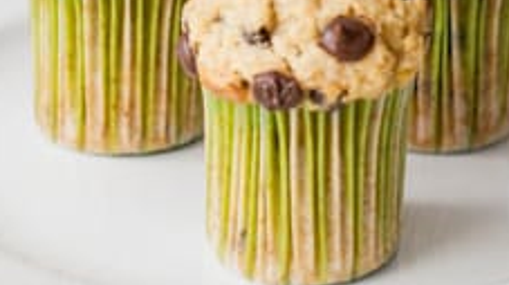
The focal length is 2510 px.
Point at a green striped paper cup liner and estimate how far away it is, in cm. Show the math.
Position in the image: (306, 187)
Endpoints: (207, 207), (404, 169)
Apparent span = √((404 - 207)² + (207 - 169)²) = 201 px
Physical span ≈ 4.1 cm
Depth = focal length · physical span / apparent span = 2510 · 4.1 / 201 = 51.2 cm
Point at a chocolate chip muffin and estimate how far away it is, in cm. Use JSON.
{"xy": [306, 111], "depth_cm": 51.4}
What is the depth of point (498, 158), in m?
0.560
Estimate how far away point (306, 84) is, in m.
0.511
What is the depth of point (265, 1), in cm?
52.0
